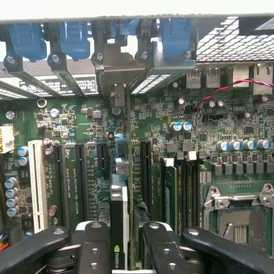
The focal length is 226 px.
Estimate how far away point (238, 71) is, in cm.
18.6
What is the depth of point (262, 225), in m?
0.225
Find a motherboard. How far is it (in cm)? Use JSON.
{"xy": [197, 148], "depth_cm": 21.9}
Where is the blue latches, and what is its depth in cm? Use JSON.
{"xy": [74, 37], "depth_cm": 9.0}
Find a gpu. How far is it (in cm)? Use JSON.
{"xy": [120, 228], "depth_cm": 14.5}
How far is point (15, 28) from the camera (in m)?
0.085
